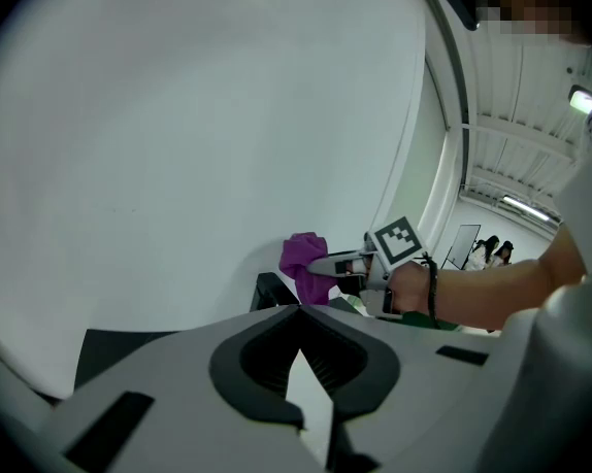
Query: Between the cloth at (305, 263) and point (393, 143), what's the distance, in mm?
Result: Approximately 519 mm.
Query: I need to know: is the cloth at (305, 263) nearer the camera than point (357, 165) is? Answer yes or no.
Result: Yes
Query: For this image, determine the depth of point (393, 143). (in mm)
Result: I'd estimate 438 mm.
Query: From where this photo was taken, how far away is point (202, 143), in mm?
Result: About 193 mm from the camera.
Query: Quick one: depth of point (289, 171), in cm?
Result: Estimated at 29.2 cm.
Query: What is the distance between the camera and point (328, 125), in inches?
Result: Depth: 11.4 in.
